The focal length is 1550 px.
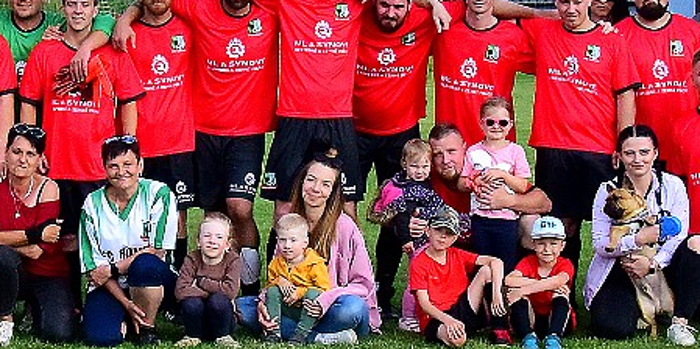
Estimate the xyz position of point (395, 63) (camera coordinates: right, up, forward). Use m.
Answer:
(0.23, 0.58, 8.06)

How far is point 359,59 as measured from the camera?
8106 mm

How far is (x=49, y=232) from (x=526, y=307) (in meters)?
2.24

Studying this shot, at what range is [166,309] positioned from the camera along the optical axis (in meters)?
7.40

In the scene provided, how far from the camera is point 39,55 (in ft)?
24.6

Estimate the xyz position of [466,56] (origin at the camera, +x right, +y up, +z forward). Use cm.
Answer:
(59, 60, 798)

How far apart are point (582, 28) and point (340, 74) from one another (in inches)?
47.9

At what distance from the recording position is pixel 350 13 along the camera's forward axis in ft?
25.9

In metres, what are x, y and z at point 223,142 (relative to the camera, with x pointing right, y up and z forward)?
(-0.65, 0.16, 7.93)

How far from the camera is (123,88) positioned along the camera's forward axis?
750 centimetres

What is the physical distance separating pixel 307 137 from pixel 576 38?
1.42 metres

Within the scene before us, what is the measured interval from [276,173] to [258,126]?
282 mm

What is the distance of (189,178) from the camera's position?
25.9ft

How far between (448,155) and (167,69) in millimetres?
1466

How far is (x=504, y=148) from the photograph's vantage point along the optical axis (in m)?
7.75

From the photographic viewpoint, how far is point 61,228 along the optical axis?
7476 mm

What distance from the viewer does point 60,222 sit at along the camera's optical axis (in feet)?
24.5

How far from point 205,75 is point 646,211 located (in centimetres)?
226
